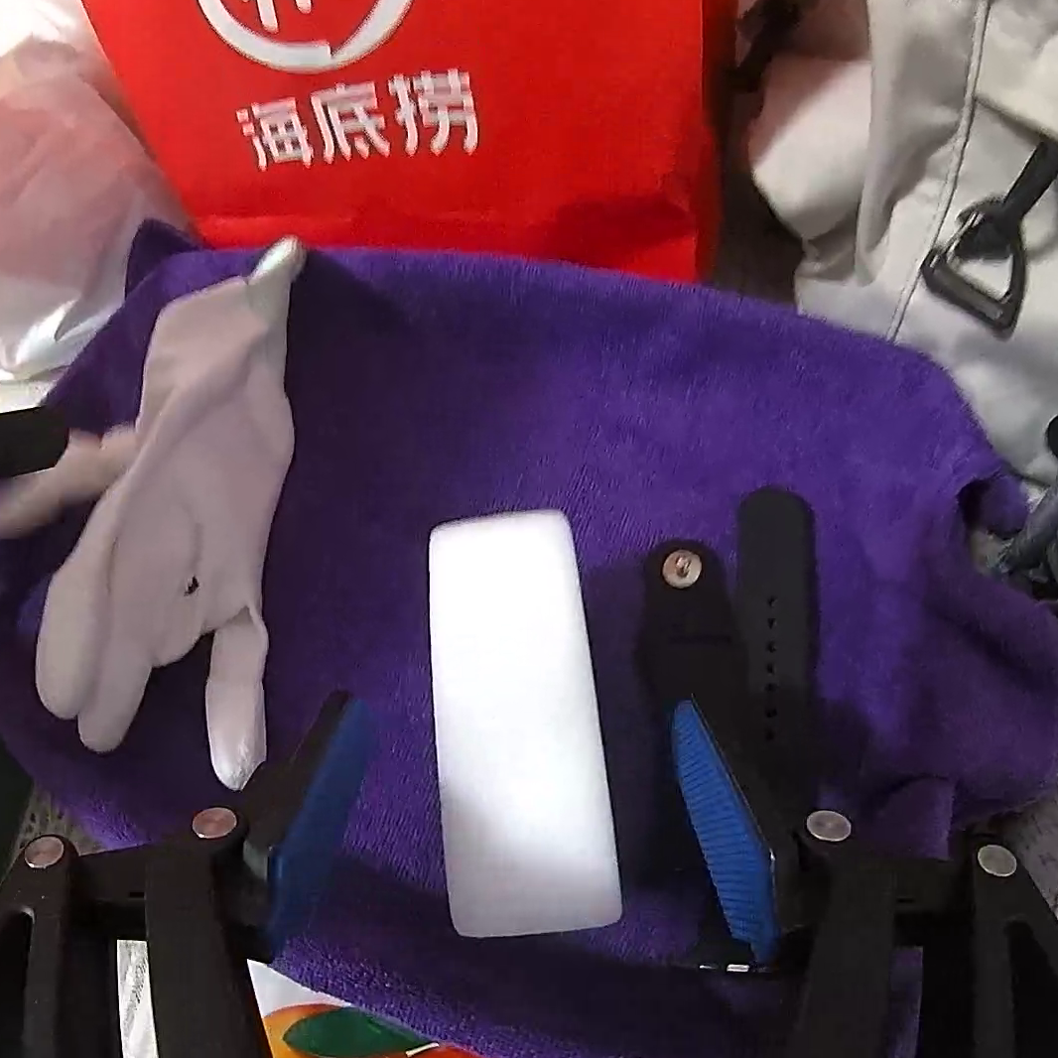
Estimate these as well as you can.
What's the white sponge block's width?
approx. 28 mm
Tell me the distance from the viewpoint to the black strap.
approx. 155 mm
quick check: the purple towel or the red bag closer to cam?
the red bag
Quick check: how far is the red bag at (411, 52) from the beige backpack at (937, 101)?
approx. 151 mm
